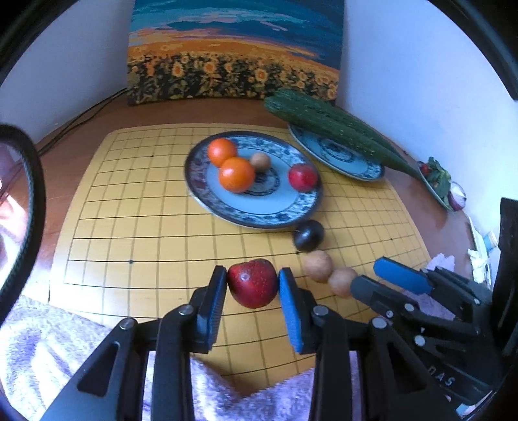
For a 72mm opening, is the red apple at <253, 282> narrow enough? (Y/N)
Y
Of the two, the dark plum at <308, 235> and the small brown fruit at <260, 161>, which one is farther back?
the small brown fruit
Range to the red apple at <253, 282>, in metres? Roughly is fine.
0.11m
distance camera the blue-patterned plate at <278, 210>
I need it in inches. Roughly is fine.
7in
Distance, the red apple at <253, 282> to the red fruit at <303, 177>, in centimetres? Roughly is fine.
12cm
